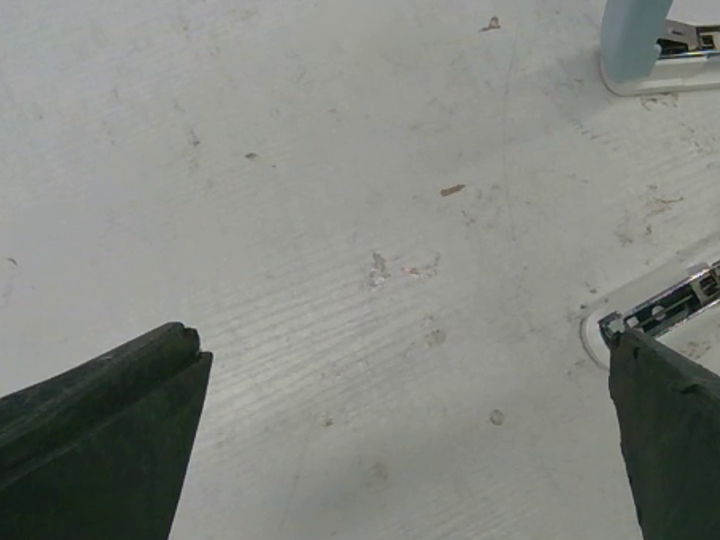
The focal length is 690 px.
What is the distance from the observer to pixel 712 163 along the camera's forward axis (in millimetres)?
340

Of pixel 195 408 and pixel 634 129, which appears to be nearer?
pixel 195 408

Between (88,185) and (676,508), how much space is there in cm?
29.6

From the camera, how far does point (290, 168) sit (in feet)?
1.097

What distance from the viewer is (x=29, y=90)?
0.338 metres

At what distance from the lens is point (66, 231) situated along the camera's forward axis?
32.6cm

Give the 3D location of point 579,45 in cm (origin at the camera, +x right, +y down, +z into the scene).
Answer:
(11.5, -11.8, 35.0)

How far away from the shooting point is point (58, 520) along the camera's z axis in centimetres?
9.6

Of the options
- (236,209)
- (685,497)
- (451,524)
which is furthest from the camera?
(236,209)

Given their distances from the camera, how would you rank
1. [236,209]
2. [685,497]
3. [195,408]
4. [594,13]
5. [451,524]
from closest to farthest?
1. [685,497]
2. [195,408]
3. [451,524]
4. [236,209]
5. [594,13]

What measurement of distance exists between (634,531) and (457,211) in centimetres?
17.0

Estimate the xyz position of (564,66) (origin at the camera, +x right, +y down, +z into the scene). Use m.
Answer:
(0.107, -0.106, 0.348)

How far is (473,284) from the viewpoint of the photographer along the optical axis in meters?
0.326

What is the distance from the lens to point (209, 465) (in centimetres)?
30.9

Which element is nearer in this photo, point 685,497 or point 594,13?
point 685,497

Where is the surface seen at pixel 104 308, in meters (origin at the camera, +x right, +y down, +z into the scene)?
(-0.113, 0.017, 0.321)

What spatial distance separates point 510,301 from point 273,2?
191 millimetres

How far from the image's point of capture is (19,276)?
0.322 meters

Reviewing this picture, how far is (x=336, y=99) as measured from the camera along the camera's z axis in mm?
341

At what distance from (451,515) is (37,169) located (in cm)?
24.6

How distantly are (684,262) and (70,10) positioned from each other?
0.326m

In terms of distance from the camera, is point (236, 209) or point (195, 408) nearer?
point (195, 408)

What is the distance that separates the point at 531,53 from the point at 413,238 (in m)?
0.117
